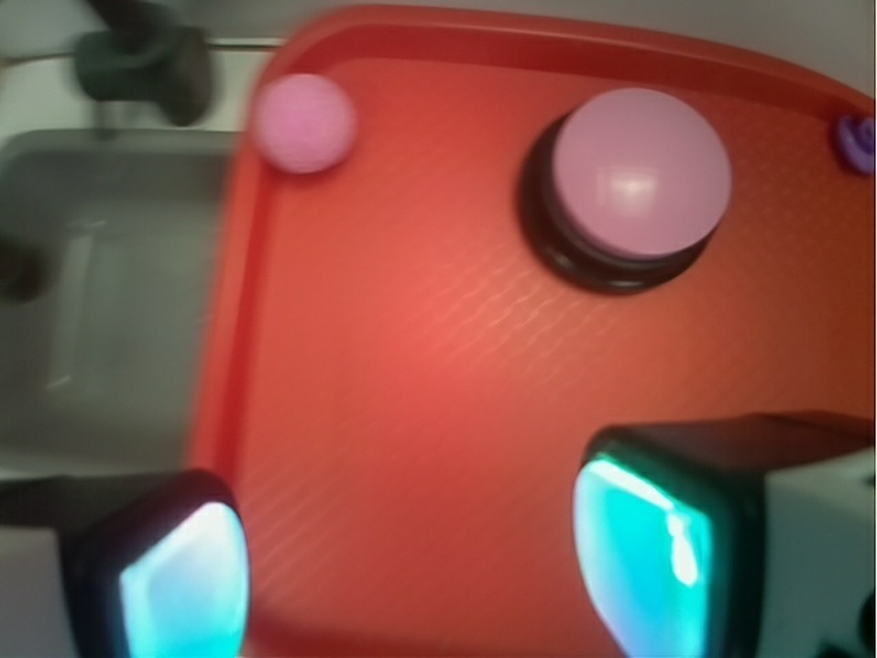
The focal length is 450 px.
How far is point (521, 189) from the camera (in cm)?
21.9
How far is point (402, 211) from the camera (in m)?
0.22
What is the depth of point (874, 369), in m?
0.21
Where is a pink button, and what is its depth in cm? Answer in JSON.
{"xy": [640, 165], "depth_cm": 18.1}
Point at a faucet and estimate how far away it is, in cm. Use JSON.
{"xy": [151, 58], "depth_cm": 20.2}
